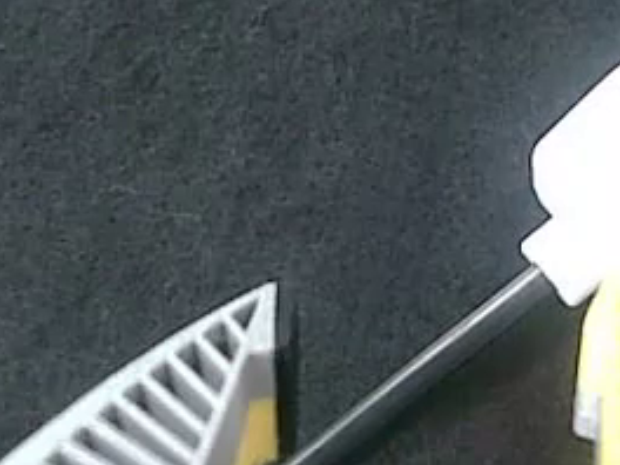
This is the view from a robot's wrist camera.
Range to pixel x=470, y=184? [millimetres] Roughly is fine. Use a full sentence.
The z-distance from the camera to pixel x=470, y=184 is 168 mm.

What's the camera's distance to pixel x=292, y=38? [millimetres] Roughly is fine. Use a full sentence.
From the lens, pixel x=292, y=38 is about 181 mm away.

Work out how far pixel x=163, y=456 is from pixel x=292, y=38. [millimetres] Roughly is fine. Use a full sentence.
The vector from pixel x=163, y=456 to pixel x=292, y=38 has a length of 95 mm.

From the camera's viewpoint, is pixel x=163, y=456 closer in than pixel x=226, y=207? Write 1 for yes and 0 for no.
1

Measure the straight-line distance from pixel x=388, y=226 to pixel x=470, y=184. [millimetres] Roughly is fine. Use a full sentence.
From pixel x=388, y=226 to pixel x=470, y=184 it is 15 mm.

